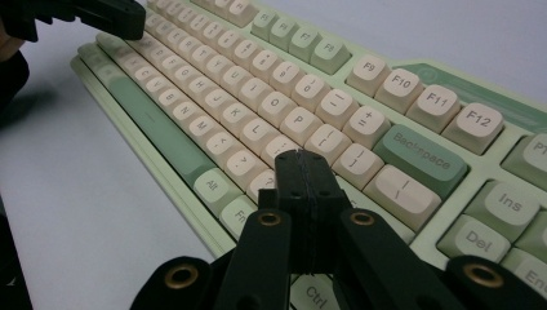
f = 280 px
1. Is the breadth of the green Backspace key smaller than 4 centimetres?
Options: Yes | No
Yes
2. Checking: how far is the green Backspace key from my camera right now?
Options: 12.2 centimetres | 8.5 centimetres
12.2 centimetres
